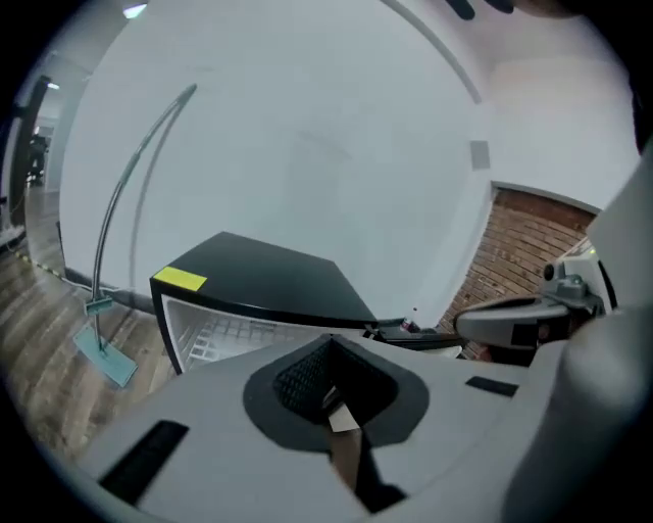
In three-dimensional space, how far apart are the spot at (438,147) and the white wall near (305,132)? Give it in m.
0.764 m
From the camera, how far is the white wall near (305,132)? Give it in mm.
448 mm
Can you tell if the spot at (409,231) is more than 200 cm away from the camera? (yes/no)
no
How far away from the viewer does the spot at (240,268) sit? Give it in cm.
29.6 cm
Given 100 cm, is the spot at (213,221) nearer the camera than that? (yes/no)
yes
